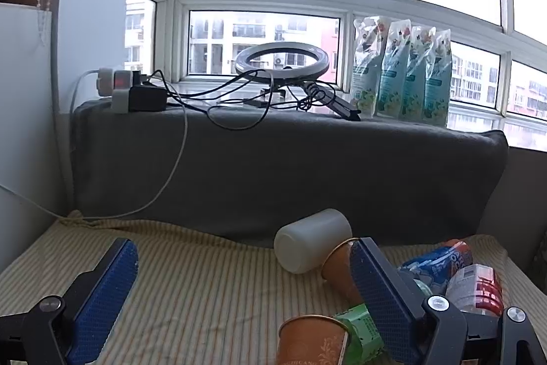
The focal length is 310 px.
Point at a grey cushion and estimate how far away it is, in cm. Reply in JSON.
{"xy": [405, 183], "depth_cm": 48.0}
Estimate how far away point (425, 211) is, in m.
0.490
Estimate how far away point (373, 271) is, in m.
0.089
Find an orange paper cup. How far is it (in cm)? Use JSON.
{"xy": [311, 346], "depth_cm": 21.9}
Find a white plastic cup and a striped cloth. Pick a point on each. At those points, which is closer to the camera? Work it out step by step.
White plastic cup: pixel (303, 243), depth ≈ 38.0 cm
Striped cloth: pixel (190, 346), depth ≈ 27.9 cm
Compare the depths: 27.9 < 38.0
Answer: striped cloth
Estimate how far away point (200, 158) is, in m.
0.485
